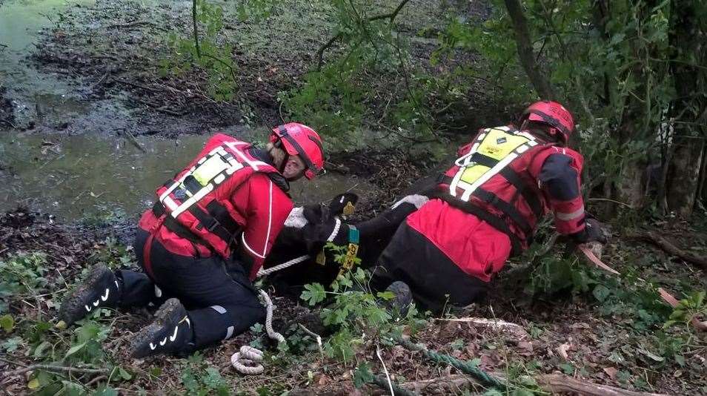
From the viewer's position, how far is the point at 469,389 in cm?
261

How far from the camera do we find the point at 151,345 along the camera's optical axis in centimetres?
343

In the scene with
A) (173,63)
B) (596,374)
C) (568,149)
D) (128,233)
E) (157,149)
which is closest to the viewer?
(596,374)

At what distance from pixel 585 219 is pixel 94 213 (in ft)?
12.9

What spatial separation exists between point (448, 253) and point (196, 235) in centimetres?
168

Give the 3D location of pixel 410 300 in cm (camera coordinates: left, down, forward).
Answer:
(-38, 69, 402)

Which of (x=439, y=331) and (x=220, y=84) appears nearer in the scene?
(x=439, y=331)

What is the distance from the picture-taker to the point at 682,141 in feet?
18.2

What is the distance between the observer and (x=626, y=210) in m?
5.57

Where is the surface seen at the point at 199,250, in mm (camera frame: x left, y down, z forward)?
(1004, 341, 3906)

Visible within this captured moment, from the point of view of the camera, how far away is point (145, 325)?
393cm

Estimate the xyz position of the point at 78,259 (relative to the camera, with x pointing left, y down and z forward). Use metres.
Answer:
(2.08, 0.46, 4.53)

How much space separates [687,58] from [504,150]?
6.51ft

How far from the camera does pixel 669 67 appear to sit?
17.0ft

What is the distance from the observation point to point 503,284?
14.7 feet

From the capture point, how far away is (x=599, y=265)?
419 cm

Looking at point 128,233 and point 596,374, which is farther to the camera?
point 128,233

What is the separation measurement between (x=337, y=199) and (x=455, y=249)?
4.24ft

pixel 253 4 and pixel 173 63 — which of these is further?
pixel 173 63

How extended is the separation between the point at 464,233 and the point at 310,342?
1.27 m

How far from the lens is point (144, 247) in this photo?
395 cm

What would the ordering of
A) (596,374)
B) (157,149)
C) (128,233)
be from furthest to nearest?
(157,149)
(128,233)
(596,374)

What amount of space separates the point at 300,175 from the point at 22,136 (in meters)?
3.29
